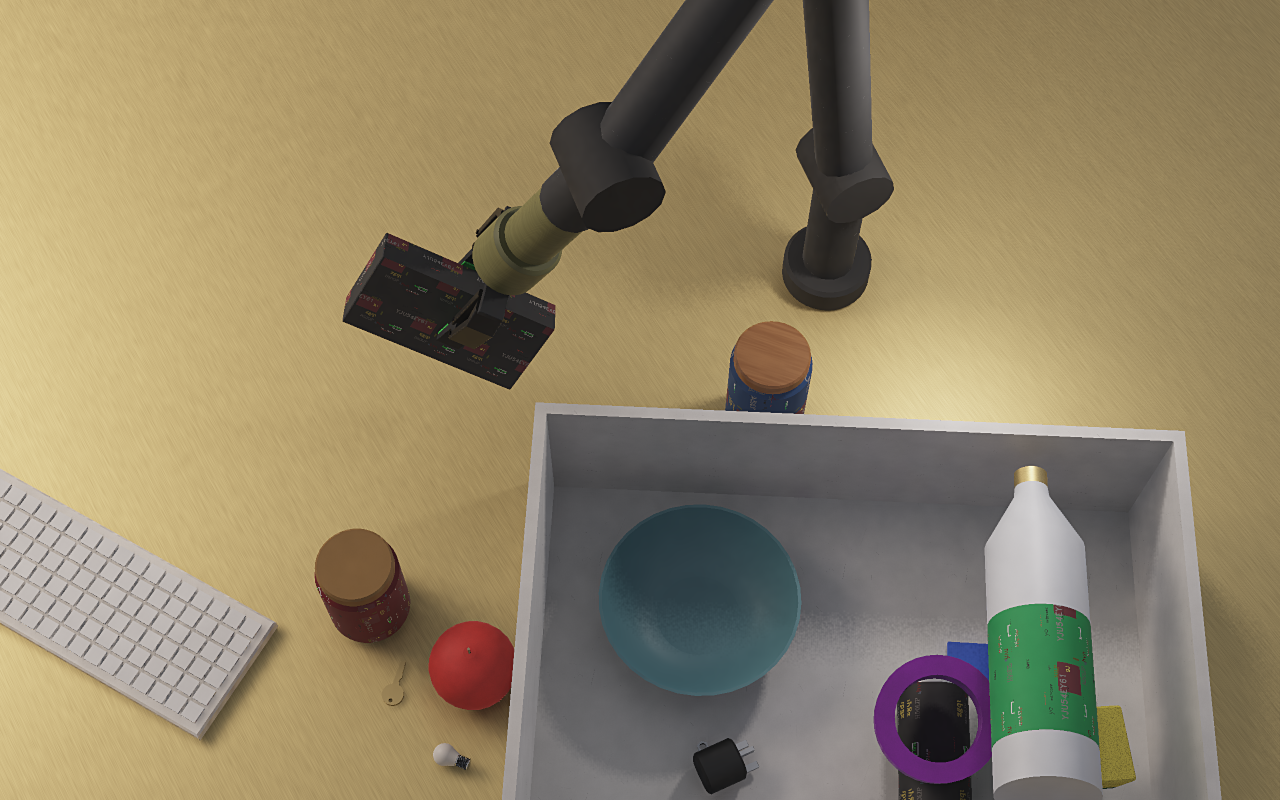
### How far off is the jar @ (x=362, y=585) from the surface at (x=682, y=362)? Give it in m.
~0.43 m

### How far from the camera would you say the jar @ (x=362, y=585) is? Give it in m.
~1.61 m

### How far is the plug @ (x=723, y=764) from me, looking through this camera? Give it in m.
~1.61 m

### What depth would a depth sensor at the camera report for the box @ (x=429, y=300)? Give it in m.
~1.65 m

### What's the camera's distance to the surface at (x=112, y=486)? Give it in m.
~1.78 m

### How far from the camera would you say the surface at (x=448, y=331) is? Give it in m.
~1.62 m

